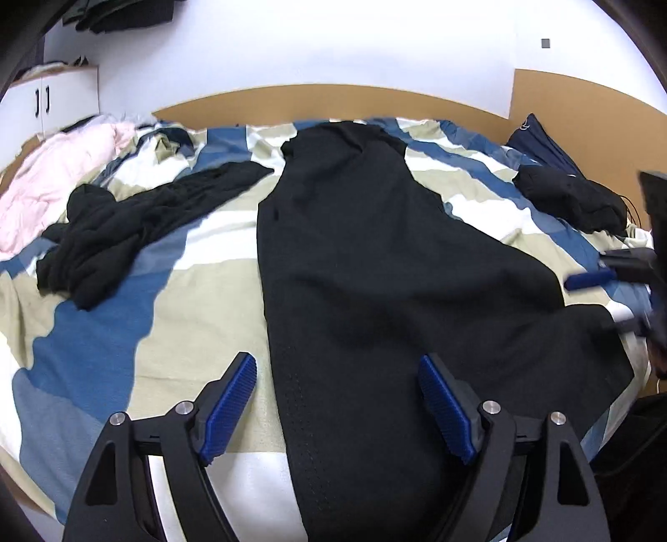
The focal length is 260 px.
Checking: how far is the point at (388, 347) from my camera right now? No need to be exact. Don't use digits.
=> one hundred thirty-four millimetres
Work out how far the point at (416, 374) is from the camera's viewpoint. No need to be exact. Don't use digits.
=> one hundred twenty-one millimetres
From the camera's viewpoint, is the point at (477, 136) closer in than the point at (335, 326)? (Y/N)
=> N
Which object lies further away from the lens, the point at (208, 400) or the point at (396, 88)?
=> the point at (396, 88)
The point at (496, 232) nearer to the lens than the headboard at (334, 100)? (Y/N)
=> Y
how far is it the point at (477, 136) to the headboard at (334, 100)
No need to be exact. Don't use digits.
=> six hundred twenty millimetres
